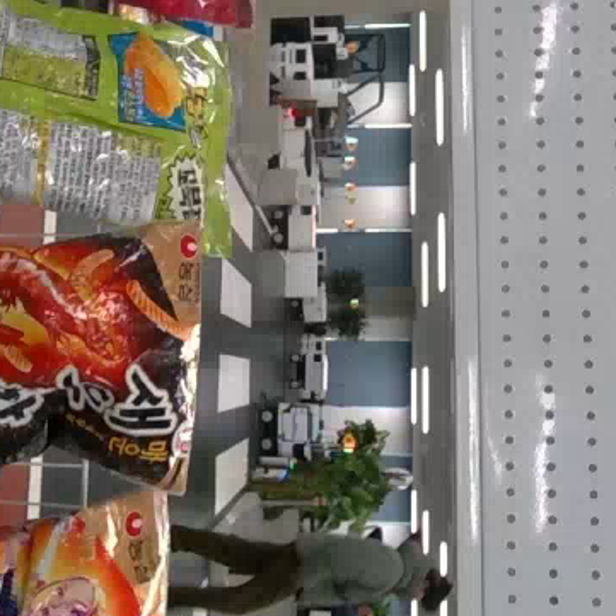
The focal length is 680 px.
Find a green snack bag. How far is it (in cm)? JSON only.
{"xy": [110, 104], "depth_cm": 42.6}
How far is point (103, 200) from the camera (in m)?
0.427
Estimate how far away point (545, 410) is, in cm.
41.5
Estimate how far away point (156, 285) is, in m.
0.403
